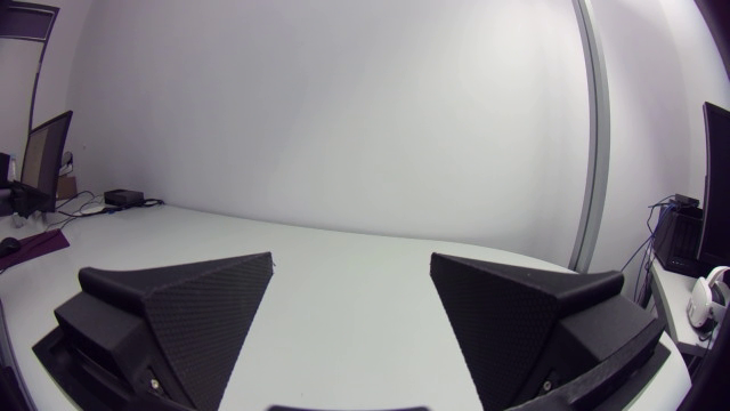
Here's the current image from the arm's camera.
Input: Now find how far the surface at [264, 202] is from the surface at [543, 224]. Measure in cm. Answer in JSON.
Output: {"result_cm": 98.9}
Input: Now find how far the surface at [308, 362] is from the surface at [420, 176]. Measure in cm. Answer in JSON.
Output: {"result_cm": 62.3}
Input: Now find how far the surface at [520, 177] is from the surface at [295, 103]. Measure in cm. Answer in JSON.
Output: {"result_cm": 77.1}
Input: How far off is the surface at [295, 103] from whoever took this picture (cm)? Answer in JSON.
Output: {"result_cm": 79.0}
